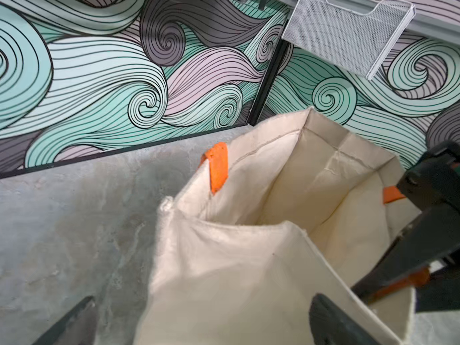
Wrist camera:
Would a straight-line move of 0.032 meters from the gripper's fingertips be enough to reach the bag @ (x=293, y=230)?
a: Yes b: No
Answer: b
Is the miss distance between the gripper's straight path and the orange tag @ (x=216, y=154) greater than 0.03 meters?
a: No b: Yes
Answer: a
